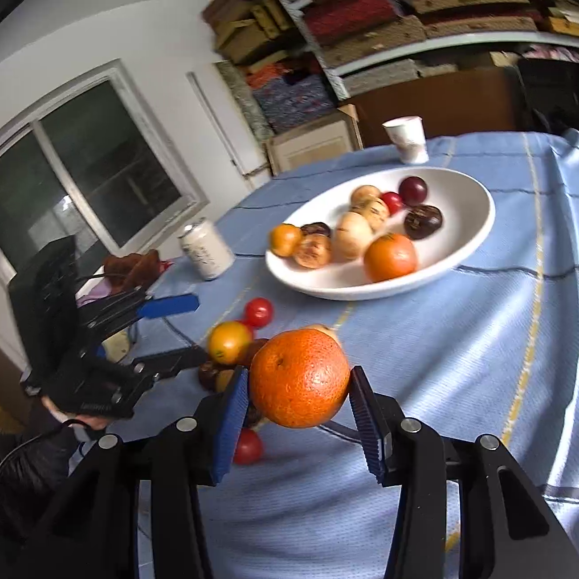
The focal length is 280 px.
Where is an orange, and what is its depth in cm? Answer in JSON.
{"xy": [299, 374], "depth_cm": 10.5}
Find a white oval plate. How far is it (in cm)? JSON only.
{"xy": [465, 204], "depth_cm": 24.4}
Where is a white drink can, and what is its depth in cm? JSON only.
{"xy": [203, 244], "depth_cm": 38.8}
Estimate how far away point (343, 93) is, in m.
1.111
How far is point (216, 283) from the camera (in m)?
0.413
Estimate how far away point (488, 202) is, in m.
0.202
